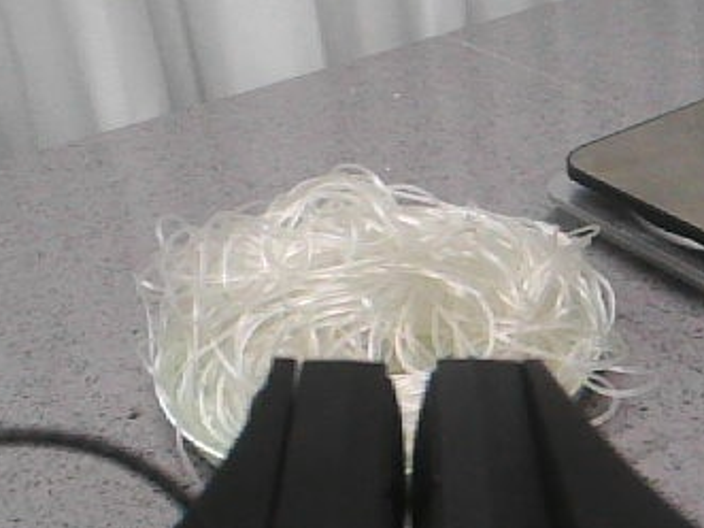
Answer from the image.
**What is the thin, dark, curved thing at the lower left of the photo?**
It looks like a black cable or cord.

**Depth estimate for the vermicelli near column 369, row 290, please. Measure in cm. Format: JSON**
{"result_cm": 37.1}

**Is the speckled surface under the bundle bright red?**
No, the speckled surface is grey.

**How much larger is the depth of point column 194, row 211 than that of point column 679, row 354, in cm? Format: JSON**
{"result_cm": 19.8}

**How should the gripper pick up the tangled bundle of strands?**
Close on it gently around the thick middle, since the thin strands could snap or slip out.

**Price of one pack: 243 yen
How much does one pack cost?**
One pack costs 243 yen.

